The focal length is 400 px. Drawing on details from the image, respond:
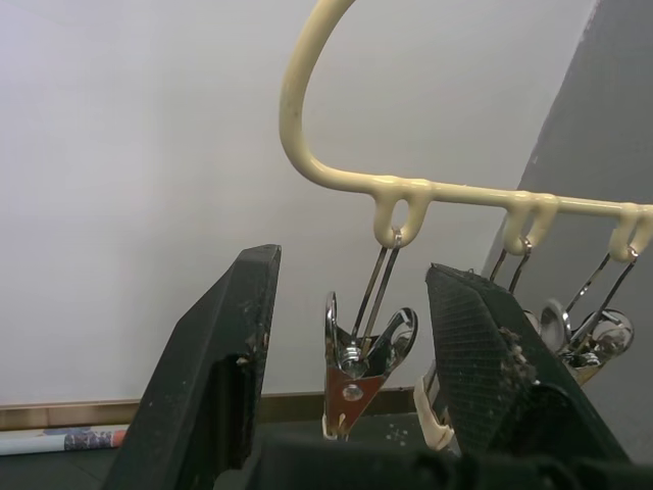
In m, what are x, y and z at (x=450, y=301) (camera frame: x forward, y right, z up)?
(0.092, 0.029, -0.013)

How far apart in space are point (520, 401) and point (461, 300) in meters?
0.027

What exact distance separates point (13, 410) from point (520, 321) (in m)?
1.111

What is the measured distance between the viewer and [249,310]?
71 millimetres

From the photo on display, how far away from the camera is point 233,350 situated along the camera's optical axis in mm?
63

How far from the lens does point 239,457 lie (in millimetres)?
69

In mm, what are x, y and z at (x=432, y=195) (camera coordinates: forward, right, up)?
(148, 39, 18)

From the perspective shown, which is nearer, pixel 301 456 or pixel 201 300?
pixel 301 456

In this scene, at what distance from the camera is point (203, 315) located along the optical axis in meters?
0.071

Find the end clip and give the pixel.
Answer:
(359,357)

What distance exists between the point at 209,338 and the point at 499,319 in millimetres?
52

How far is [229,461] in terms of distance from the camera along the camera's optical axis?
0.068 meters

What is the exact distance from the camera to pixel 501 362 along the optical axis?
0.068m

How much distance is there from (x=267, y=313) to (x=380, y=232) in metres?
0.085

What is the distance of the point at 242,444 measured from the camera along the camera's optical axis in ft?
0.224

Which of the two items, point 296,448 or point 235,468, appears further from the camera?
point 235,468

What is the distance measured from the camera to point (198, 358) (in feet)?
0.204

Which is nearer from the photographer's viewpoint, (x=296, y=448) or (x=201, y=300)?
(x=296, y=448)
